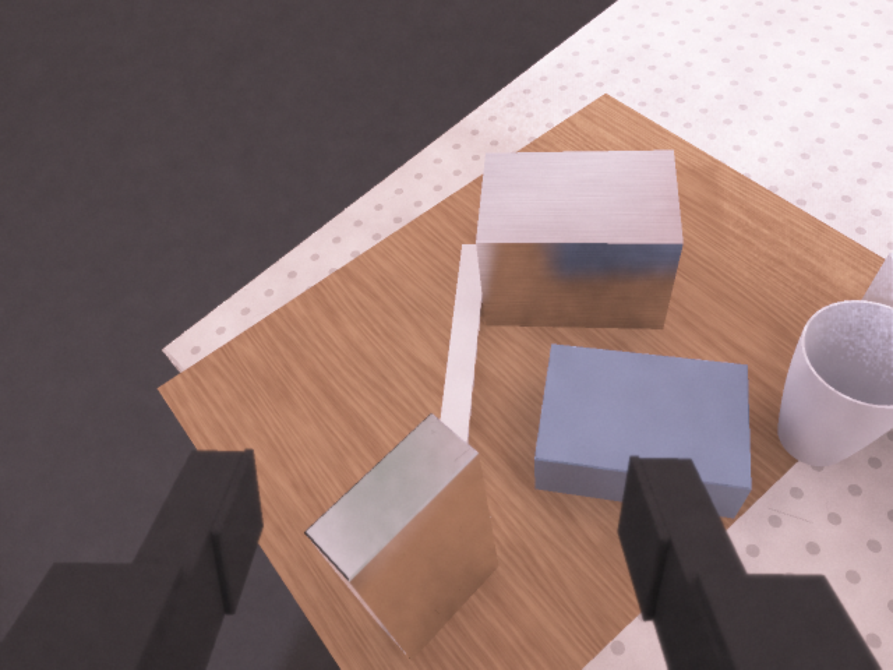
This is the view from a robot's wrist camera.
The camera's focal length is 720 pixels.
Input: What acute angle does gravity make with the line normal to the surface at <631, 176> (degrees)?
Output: 0
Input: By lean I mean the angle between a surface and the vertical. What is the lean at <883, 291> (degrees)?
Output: 0
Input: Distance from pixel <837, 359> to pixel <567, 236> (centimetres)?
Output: 15
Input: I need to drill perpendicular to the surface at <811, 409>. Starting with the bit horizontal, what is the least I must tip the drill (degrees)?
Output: 5
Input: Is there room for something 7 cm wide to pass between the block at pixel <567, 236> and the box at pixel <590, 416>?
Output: No.
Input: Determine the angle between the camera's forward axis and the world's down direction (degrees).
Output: 35
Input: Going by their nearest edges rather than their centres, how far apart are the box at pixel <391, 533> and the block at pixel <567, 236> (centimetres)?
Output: 14
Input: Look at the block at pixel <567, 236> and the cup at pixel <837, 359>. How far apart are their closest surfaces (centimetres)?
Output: 7
